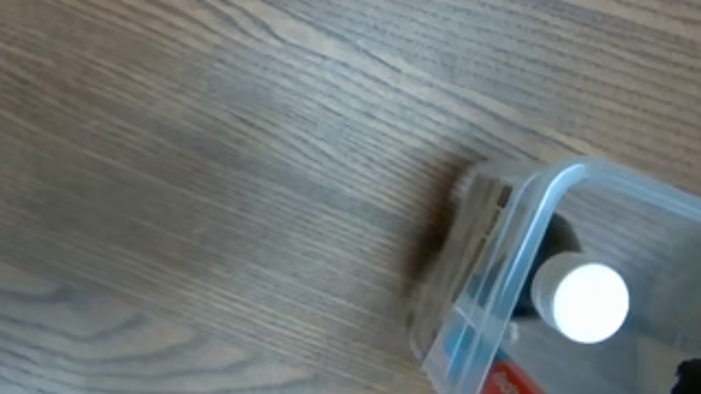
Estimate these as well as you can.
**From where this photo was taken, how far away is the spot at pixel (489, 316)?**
It's about 29.1 cm away.

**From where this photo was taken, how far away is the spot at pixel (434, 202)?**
It's about 36.7 cm away.

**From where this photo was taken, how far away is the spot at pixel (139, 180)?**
It's about 33.5 cm away.

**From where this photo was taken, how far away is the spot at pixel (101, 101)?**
It's about 32.6 cm away.

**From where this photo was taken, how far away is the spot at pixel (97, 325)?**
It's about 34.2 cm away.

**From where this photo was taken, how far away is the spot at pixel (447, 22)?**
It's about 35.3 cm away.

